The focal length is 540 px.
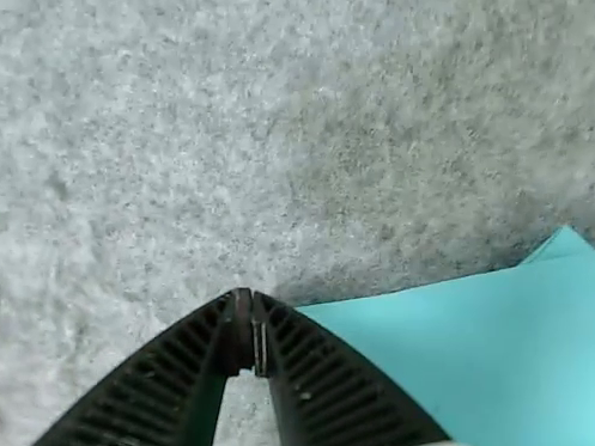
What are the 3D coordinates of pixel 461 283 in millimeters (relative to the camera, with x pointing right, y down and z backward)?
(50, 18, -168)

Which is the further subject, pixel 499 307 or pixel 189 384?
pixel 499 307

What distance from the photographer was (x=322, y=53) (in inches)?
6.02

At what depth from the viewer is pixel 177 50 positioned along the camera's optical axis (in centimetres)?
14.9

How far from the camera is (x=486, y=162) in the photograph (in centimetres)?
16.6

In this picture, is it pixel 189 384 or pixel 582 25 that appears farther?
pixel 582 25

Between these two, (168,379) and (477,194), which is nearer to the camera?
(168,379)

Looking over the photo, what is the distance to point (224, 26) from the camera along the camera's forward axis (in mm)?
149

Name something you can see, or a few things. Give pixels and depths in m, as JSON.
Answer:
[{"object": "grey table", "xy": [266, 79], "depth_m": 0.153}]

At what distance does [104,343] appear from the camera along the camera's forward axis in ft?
0.546

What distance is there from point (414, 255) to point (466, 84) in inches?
2.08

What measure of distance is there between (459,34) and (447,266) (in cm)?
6.9

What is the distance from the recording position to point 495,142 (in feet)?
0.540

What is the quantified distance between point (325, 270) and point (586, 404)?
9.2 cm

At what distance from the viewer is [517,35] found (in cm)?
15.8

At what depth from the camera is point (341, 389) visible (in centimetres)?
9.5

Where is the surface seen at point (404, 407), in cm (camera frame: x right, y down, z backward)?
(1.7, 3.0, -9.1)

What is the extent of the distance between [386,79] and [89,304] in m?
0.110
